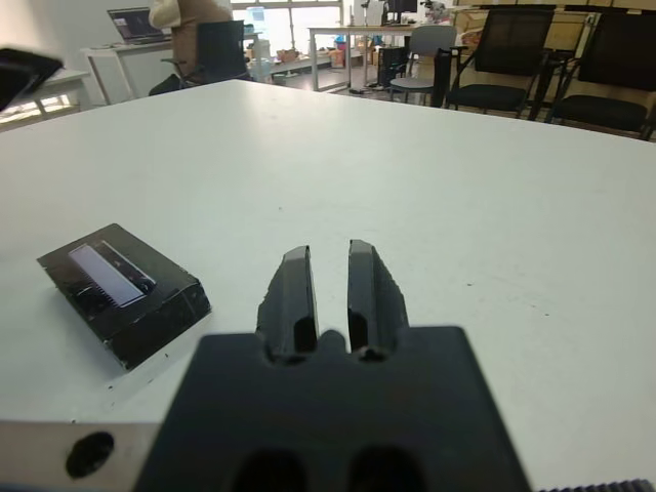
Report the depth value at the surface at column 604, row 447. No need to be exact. about 5 in
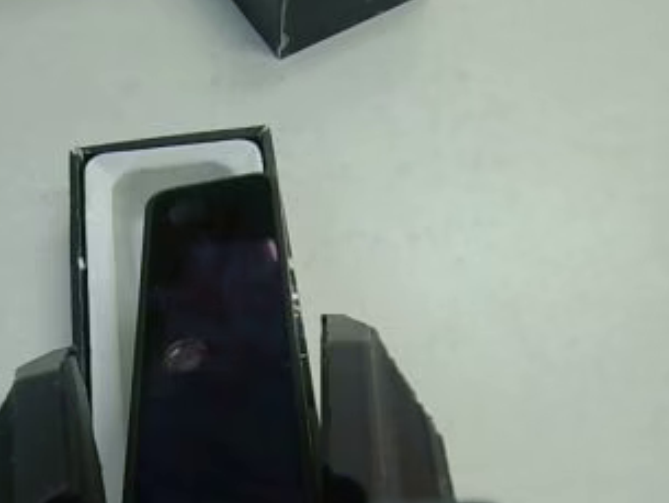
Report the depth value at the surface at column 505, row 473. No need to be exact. about 6 in
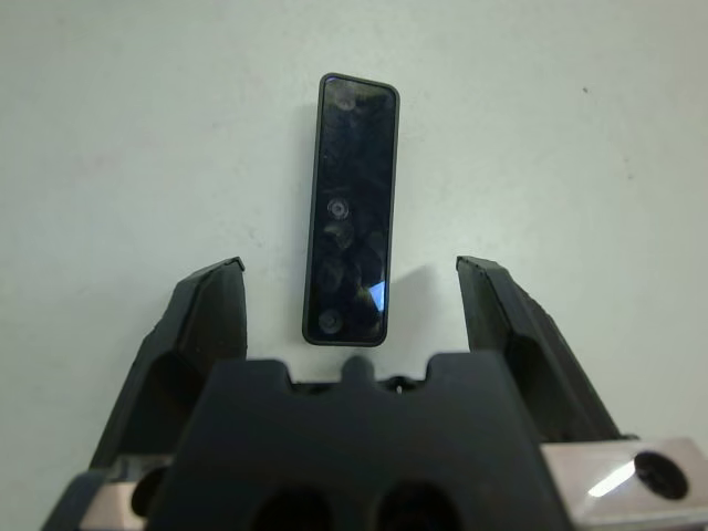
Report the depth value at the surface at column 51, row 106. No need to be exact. about 4 in
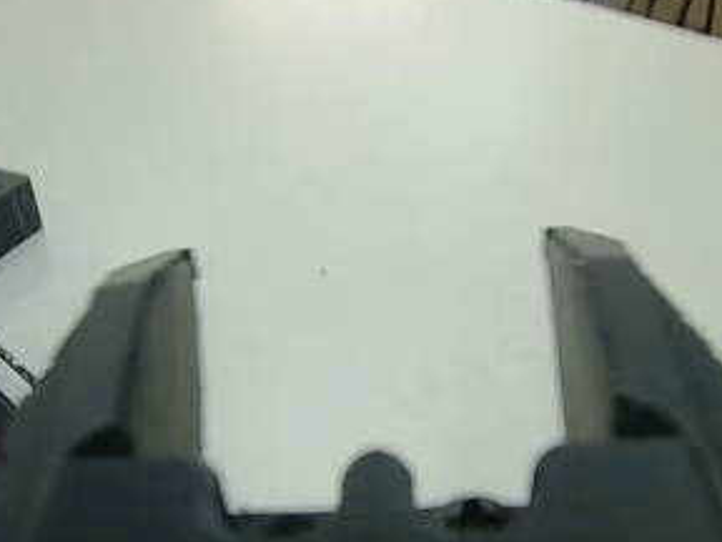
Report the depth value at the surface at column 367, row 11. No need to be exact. about 24 in
